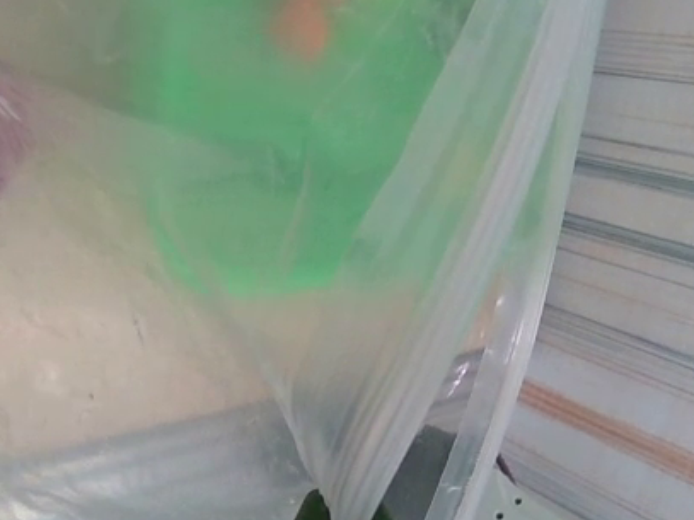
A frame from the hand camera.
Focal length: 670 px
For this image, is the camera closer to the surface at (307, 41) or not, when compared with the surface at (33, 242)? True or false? false
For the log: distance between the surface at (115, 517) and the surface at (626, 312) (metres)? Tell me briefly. Around 0.612 m, point to point.
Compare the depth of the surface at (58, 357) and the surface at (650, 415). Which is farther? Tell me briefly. The surface at (650, 415), by depth.
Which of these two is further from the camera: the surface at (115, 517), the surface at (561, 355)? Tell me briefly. Looks like the surface at (561, 355).
